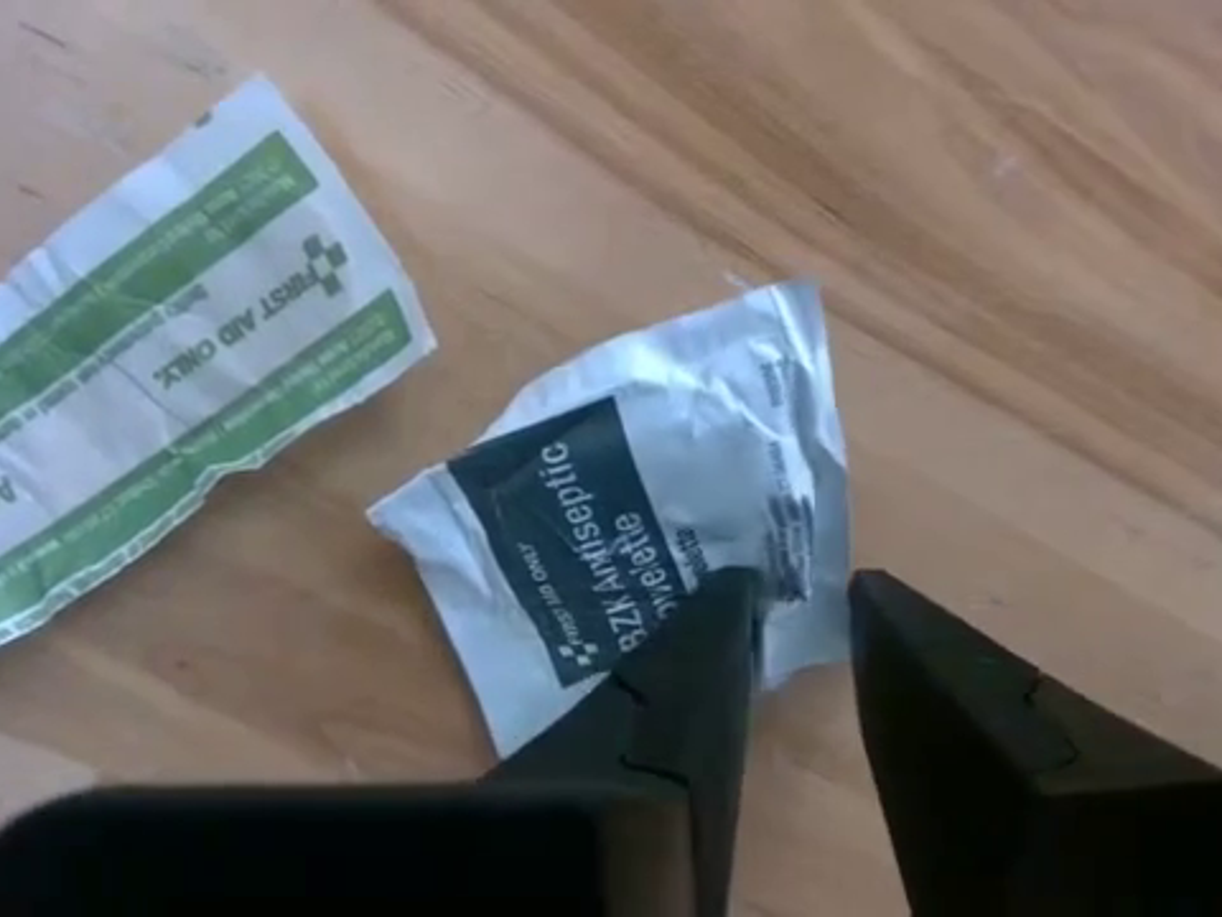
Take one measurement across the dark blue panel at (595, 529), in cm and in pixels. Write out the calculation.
True span ≈ 1.9 cm
Edges: (504, 577), (648, 502)
Span in pixels = √((648 − 504)² + (577 − 502)²) = 162 px
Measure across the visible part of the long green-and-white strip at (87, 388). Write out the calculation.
True span ≈ 3.0 cm
Edges: (8, 274), (179, 521)
Span in pixels = √((179 − 8)² + (521 − 274)²) = 300 px
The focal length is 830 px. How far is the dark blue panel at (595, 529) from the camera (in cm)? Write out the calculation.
Depth = focal length × true span / span in pixels = 830 × 1.9 / 162 = 9.7 cm
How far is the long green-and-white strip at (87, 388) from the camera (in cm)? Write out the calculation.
Depth = focal length × true span / span in pixels = 830 × 3.0 / 300 = 8.3 cm
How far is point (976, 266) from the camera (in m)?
0.091
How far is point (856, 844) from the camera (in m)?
0.110
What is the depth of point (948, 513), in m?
0.098
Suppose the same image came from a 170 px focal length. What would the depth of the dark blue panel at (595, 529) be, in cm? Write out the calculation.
Depth = focal length × true span / span in pixels = 170 × 1.9 / 162 = 2.0 cm
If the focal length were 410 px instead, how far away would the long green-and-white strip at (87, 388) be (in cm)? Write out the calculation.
Depth = focal length × true span / span in pixels = 410 × 3.0 / 300 = 4.1 cm
